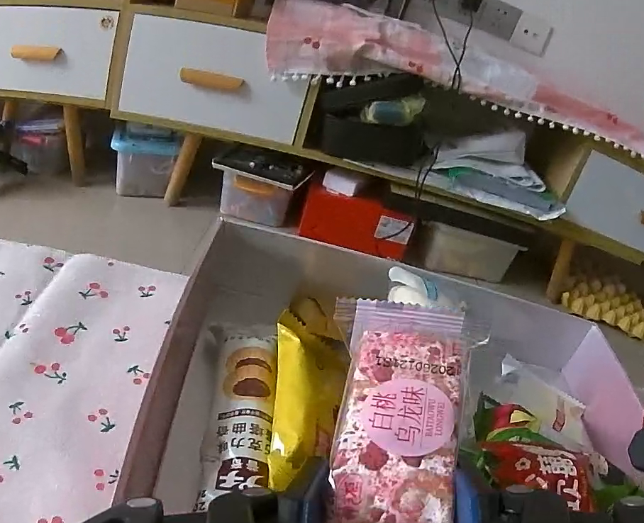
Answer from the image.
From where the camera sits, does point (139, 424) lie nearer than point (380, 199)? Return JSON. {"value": true}
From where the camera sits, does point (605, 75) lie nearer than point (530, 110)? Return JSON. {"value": false}
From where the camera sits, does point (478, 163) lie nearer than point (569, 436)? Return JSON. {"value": false}
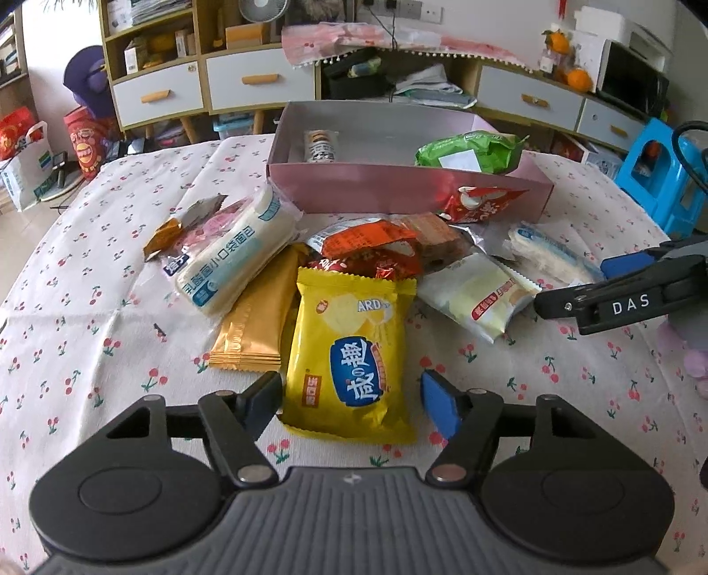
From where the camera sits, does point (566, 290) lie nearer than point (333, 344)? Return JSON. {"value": false}
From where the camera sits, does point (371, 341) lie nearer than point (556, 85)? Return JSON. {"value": true}
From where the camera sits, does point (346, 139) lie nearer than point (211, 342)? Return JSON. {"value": false}
